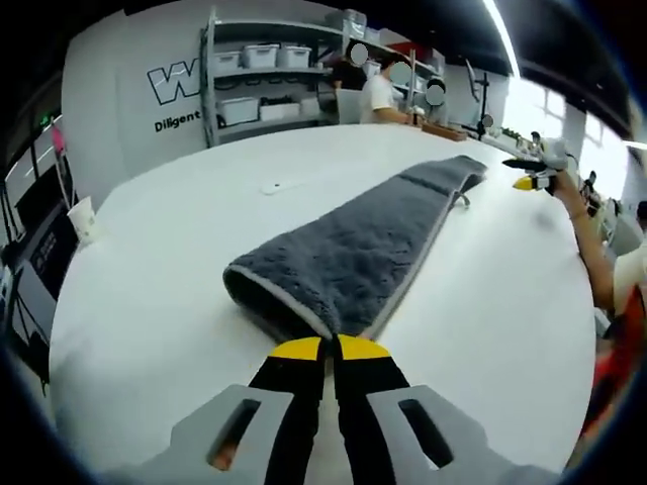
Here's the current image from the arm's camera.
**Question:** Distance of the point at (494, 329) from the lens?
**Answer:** 14.4 cm

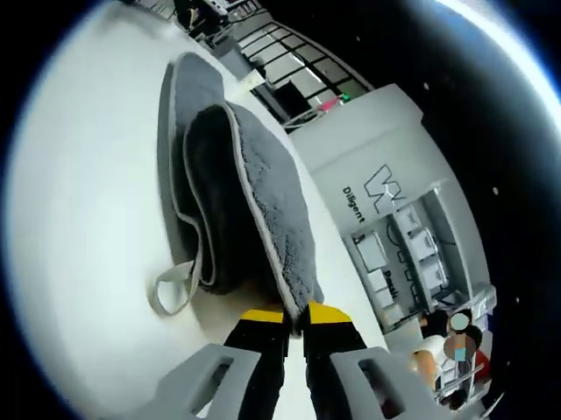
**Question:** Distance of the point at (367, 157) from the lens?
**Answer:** 235.8 cm

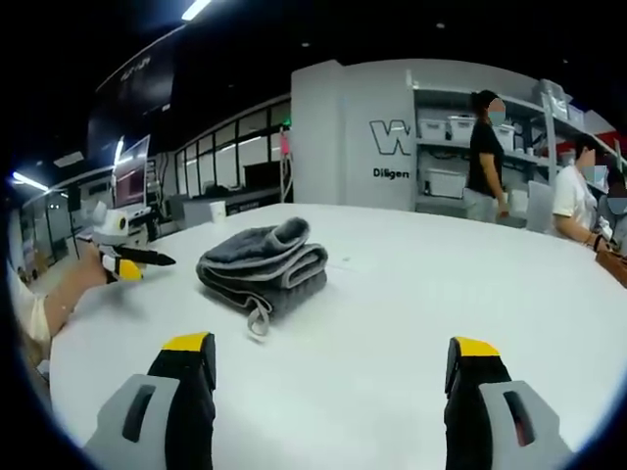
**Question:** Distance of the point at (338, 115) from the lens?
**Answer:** 228.4 cm

